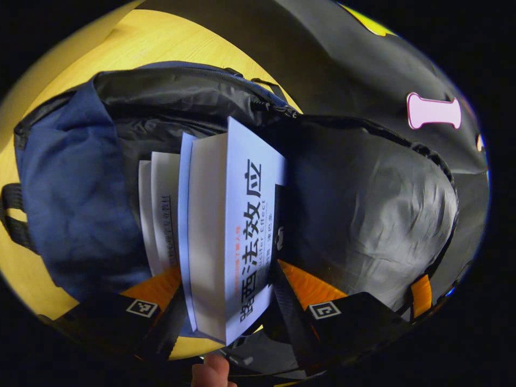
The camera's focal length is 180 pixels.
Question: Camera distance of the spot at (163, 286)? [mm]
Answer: It's 75 millimeters away.

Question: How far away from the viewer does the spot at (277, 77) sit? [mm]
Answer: About 384 millimeters from the camera.

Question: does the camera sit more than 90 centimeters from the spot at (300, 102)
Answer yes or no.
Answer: no

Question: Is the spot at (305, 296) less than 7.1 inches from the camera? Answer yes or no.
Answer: yes

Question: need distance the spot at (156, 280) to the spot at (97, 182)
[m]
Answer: ~0.11 meters

